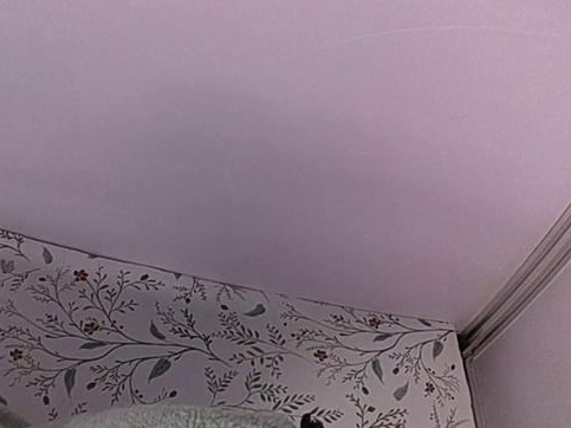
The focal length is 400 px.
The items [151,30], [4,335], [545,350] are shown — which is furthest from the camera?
[545,350]

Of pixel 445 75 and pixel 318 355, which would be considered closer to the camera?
pixel 445 75

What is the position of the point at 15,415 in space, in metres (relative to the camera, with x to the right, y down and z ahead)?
(-0.261, 0.190, 0.294)

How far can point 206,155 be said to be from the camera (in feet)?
1.221

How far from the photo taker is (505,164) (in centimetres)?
35.4

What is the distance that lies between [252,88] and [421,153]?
0.163 m

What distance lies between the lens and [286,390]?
0.396 m

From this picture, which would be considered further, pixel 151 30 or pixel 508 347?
pixel 508 347

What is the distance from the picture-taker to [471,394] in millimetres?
440

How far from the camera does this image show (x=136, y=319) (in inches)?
16.35

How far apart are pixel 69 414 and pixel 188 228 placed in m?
0.234

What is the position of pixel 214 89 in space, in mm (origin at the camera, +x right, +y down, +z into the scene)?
(-60, -106, 329)

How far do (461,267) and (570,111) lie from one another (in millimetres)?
222

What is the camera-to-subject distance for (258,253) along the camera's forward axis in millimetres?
452

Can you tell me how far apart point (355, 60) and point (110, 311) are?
0.359 meters

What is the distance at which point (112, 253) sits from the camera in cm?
46.8

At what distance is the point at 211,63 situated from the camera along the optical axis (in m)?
0.314

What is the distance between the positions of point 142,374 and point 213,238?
0.166 metres

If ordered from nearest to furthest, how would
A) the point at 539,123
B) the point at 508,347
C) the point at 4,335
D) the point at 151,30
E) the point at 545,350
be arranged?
the point at 151,30 → the point at 539,123 → the point at 4,335 → the point at 545,350 → the point at 508,347

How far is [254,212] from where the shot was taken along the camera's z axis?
0.414 metres

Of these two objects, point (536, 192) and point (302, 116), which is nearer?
point (302, 116)

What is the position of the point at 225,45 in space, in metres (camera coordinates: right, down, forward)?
(-0.049, -0.136, 0.304)

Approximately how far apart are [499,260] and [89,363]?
47.8 cm
